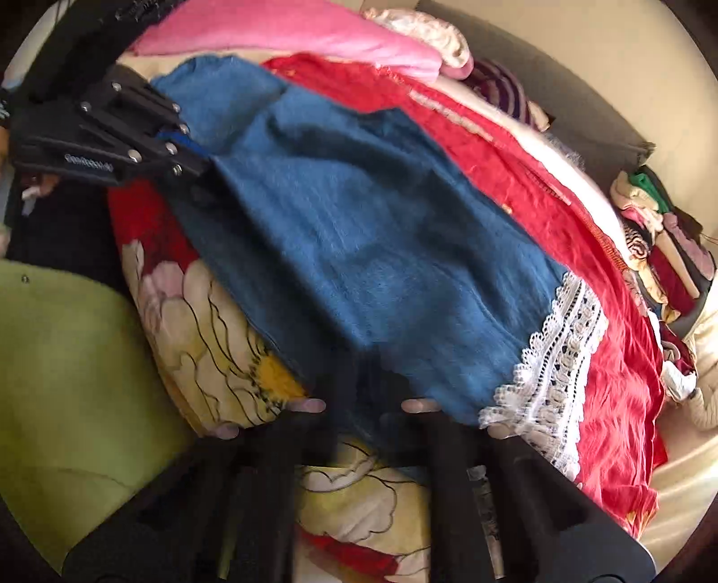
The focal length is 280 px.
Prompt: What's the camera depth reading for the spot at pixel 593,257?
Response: ~12.0in.

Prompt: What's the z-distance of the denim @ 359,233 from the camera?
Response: ~6.4in.

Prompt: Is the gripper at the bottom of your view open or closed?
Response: The gripper at the bottom appears to be open.

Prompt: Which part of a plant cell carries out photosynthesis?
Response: The chloroplast

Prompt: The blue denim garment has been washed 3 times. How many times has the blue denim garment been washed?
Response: It has been washed 3 times.

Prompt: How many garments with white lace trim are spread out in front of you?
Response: There is one garment with white lace trim.

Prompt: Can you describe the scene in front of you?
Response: I see a blue denim garment with white lace trim spread over red cloth and a floral fabric. Other clothes and textiles are piled around it, including a stack of folded items on the right. A black mechanical gripper reaches in from the upper left, and dark gripper fingers are at the bottom.

